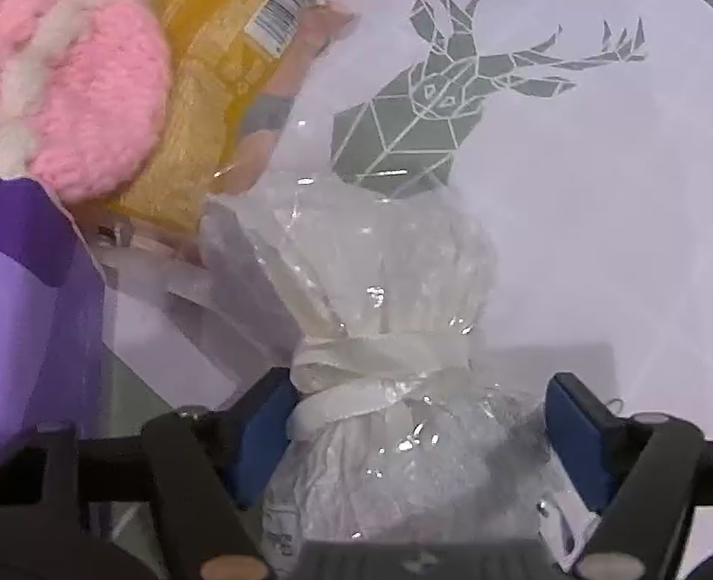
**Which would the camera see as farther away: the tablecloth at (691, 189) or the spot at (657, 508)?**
The tablecloth at (691, 189)

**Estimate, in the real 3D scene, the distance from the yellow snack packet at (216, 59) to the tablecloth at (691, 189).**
Approximately 18 centimeters

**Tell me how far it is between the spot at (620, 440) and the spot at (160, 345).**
Approximately 14 centimeters

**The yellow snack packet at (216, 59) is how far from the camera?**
Approximately 19 centimeters

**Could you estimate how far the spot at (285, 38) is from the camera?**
Approximately 21 centimeters

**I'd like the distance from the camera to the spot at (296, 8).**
Approximately 21 centimeters

